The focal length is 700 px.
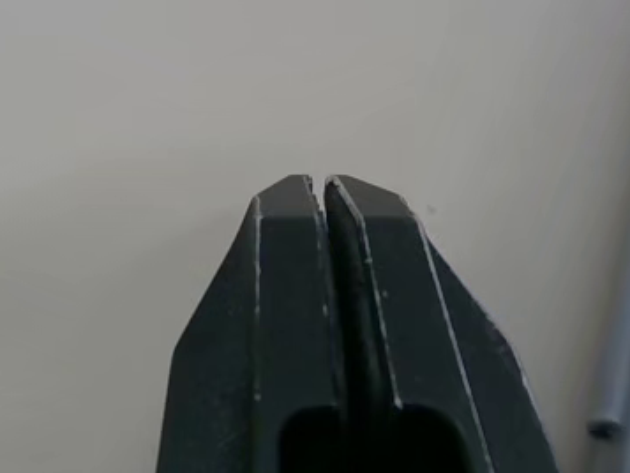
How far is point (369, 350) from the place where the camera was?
0.063 m

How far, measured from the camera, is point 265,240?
7.1 cm

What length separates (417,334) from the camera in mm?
62

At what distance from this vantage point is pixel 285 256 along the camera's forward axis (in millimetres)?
69

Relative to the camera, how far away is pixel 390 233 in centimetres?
7.1

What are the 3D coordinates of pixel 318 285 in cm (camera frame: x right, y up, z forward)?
(0.0, -0.5, 6.6)

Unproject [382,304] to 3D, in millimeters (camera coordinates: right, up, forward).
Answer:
(6, -6, 64)

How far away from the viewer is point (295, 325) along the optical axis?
63mm

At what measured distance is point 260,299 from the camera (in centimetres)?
6.5

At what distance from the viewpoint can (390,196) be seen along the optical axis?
0.079m

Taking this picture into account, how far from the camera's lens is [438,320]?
64 millimetres

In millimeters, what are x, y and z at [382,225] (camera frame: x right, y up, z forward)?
(7, 1, 73)
